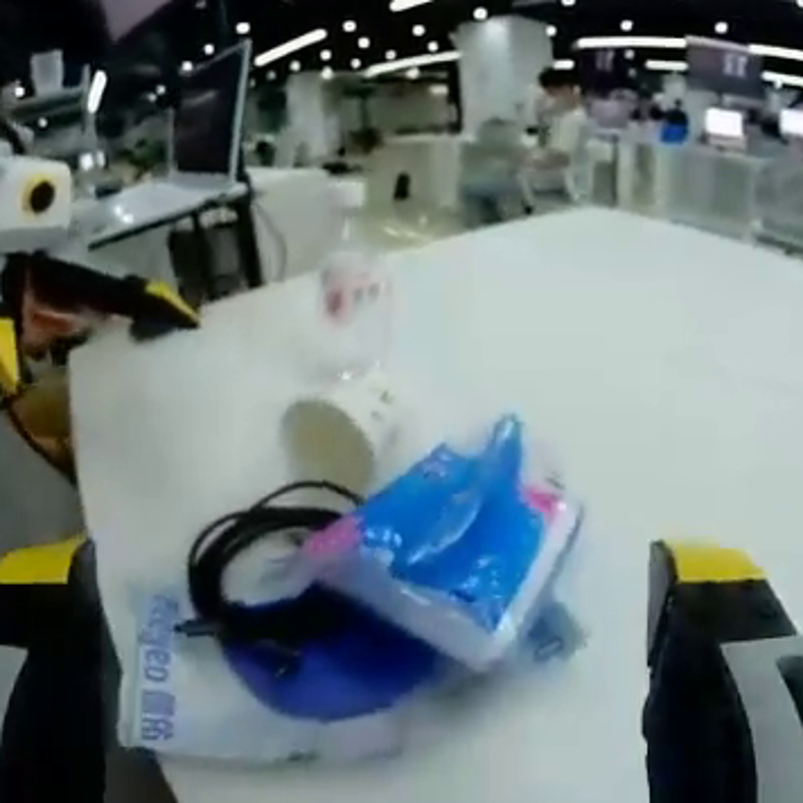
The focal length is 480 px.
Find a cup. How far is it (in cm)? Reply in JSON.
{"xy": [341, 429], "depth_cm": 28.3}
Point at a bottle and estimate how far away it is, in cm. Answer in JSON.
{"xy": [355, 303], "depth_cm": 39.9}
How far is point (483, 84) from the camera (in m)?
4.79
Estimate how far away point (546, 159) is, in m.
2.54
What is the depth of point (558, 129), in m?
2.45
